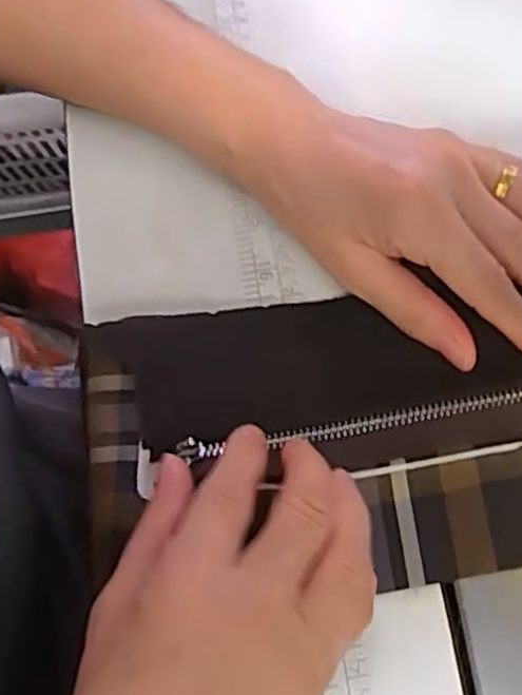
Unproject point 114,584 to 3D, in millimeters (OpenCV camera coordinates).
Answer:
(-45, 74, 225)

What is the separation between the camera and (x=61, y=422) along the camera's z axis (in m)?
0.448

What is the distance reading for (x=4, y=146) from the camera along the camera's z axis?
1.874ft

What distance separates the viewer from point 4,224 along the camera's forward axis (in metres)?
0.672

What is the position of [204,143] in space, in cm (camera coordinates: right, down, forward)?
(-2.0, -7.8, 30.4)

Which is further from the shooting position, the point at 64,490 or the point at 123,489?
the point at 64,490

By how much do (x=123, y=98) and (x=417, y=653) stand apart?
0.794ft

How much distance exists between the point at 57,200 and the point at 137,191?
1.115 ft

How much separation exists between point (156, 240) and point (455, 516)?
16.8 centimetres

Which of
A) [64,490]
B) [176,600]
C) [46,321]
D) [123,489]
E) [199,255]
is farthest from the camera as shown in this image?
[46,321]

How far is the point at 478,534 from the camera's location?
245mm

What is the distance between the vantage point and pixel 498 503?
0.248m

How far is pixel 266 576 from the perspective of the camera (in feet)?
0.679

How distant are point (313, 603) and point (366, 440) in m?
0.075

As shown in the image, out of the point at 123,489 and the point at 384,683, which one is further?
the point at 123,489

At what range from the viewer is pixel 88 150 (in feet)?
1.137

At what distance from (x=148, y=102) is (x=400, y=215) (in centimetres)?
11.7

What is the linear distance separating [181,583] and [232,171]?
0.171 meters

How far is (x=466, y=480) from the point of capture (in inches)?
9.93

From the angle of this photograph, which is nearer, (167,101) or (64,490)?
(167,101)

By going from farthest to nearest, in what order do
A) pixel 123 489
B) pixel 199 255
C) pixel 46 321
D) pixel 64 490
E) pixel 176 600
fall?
1. pixel 46 321
2. pixel 64 490
3. pixel 199 255
4. pixel 123 489
5. pixel 176 600

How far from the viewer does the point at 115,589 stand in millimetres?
224

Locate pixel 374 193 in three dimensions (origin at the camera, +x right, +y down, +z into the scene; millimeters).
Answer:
(40, -52, 255)
